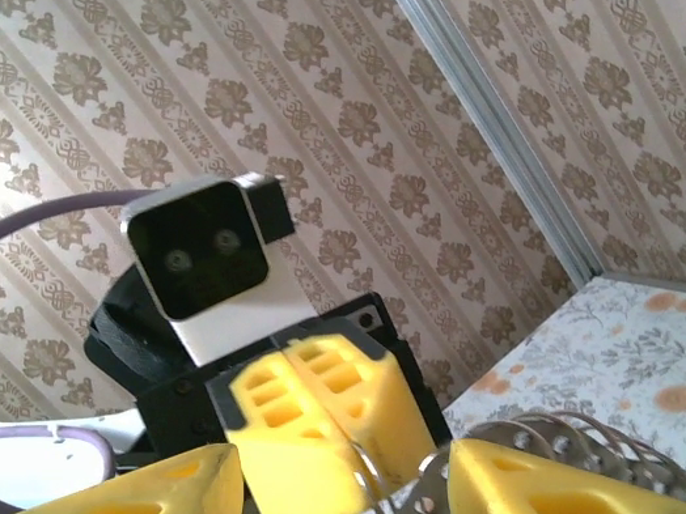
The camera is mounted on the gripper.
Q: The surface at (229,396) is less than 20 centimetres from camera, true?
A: Yes.
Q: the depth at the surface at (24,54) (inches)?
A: ~26.1 inches.
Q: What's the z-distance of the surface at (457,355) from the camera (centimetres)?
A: ~85.9 centimetres.
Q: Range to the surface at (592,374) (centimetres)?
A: ~65.3 centimetres.
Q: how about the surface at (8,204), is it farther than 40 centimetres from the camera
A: Yes.
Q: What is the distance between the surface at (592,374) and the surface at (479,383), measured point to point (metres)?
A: ~0.179 metres.
